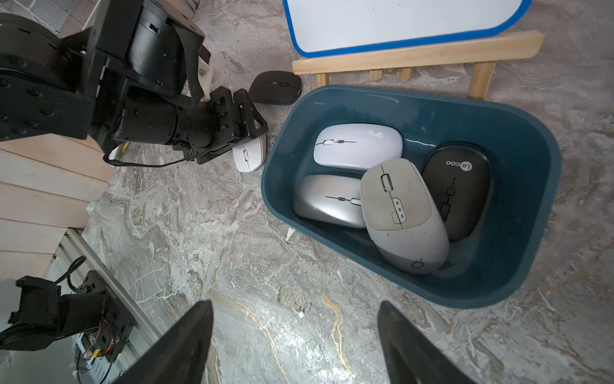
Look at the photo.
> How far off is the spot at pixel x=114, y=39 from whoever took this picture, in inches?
7 inches
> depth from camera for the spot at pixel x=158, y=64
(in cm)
19 centimetres
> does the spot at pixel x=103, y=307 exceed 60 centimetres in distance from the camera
nope
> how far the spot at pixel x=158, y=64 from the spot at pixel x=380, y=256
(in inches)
11 inches
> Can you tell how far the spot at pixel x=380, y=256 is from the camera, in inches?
9 inches
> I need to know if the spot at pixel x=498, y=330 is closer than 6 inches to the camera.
nope
